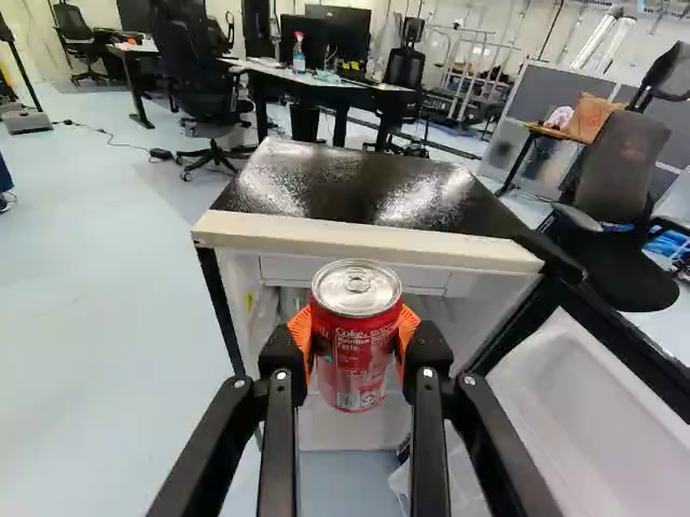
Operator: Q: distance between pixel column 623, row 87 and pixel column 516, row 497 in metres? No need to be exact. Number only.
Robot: 3.7
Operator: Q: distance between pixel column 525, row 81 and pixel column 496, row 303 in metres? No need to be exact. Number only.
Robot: 3.4
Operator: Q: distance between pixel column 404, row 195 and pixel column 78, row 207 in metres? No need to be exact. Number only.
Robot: 2.2
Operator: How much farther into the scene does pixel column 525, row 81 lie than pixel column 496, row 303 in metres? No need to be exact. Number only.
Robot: 2.2
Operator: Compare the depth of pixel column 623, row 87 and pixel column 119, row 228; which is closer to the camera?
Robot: pixel column 119, row 228
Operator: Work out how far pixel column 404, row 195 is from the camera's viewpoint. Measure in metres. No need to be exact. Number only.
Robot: 0.4
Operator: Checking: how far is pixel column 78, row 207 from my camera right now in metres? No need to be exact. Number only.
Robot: 1.6
